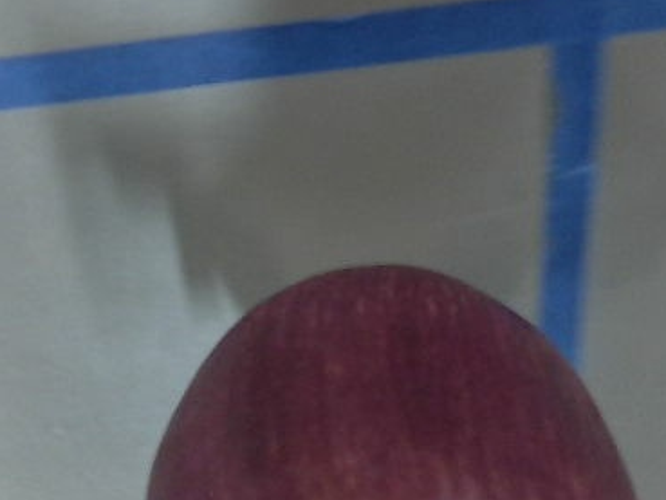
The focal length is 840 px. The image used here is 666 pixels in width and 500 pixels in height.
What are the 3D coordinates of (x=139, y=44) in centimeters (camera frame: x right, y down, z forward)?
(-3.6, -3.8, 15.5)

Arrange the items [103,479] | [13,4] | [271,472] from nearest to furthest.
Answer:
[271,472] < [13,4] < [103,479]

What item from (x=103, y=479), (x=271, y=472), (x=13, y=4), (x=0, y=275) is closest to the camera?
(x=271, y=472)

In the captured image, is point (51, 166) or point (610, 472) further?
point (51, 166)

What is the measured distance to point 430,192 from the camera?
0.17 m

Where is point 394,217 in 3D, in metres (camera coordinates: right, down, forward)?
(0.013, -0.007, 0.176)

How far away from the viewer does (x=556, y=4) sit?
15.7cm

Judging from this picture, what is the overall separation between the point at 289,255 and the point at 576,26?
73mm

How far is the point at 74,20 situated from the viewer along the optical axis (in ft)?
0.50

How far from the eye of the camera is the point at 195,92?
16.0 centimetres

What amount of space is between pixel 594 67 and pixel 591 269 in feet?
0.15

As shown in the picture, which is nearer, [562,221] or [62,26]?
[62,26]

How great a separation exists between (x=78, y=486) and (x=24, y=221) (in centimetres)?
7.3

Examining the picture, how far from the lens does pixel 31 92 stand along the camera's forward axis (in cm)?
15.8

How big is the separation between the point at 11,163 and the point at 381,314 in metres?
0.08

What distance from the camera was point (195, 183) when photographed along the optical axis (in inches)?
6.66

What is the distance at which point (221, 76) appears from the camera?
0.16 m

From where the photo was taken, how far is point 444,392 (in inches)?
4.67

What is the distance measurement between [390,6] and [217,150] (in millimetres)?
44

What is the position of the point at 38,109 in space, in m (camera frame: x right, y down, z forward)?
(-0.056, -0.027, 0.160)

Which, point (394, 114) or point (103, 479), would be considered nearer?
point (394, 114)

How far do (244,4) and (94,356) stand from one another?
0.09 m

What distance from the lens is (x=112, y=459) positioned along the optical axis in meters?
0.20
